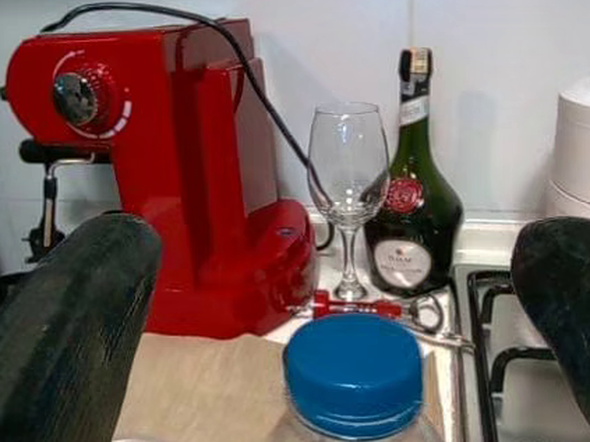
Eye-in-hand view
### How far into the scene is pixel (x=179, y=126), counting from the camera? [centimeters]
46.9 centimeters

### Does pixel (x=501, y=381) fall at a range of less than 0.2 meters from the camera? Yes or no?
no

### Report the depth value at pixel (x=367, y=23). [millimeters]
596 millimeters

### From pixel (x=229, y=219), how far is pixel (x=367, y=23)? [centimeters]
26.5 centimeters

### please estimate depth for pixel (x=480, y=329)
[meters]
0.491 meters

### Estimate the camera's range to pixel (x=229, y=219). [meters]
0.522 meters

